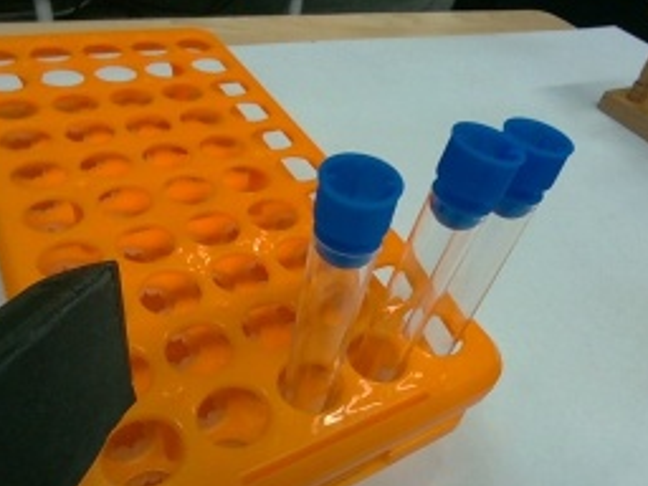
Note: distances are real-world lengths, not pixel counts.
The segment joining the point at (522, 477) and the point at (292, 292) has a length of 4.2 inches.
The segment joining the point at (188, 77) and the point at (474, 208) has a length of 7.3 inches.
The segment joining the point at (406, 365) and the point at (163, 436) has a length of 2.7 inches.
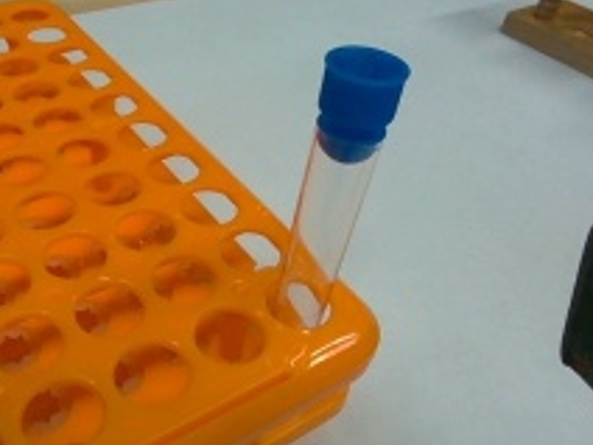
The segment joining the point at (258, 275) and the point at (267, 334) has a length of 0.9 inches.
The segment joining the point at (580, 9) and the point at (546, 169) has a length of 8.0 inches.
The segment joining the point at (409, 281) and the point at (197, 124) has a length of 5.3 inches.
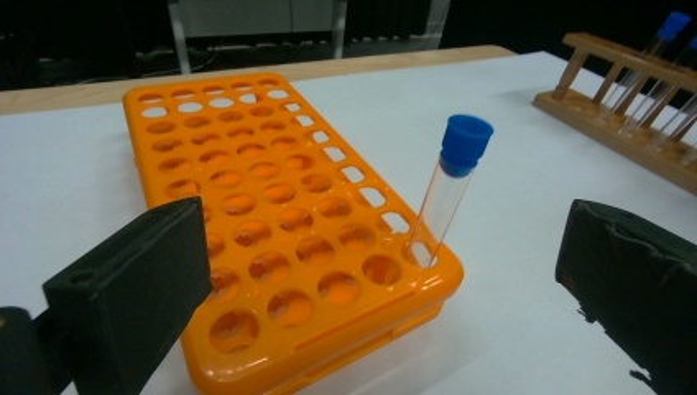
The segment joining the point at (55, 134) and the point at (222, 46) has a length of 75.9 inches.
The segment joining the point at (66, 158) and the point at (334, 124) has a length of 8.8 inches.
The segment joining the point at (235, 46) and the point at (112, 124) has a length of 76.3 inches.
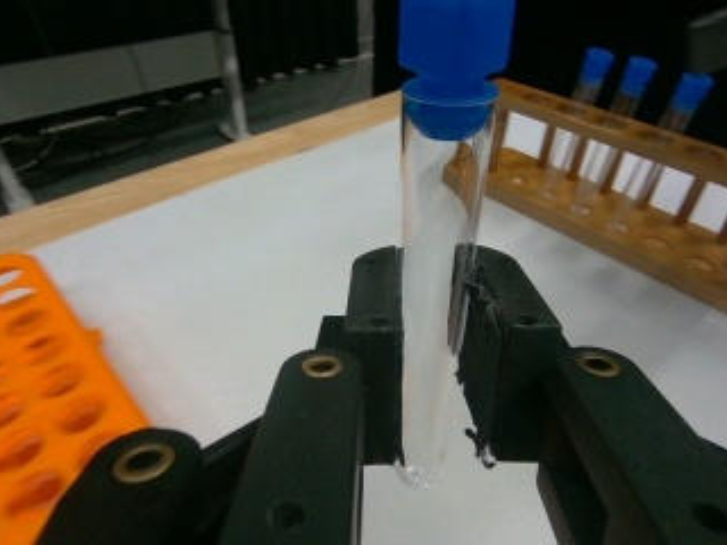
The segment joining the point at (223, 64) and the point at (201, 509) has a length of 72.4 inches.
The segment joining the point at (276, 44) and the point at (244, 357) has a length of 90.6 inches.
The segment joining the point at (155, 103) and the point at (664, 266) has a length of 84.4 inches.
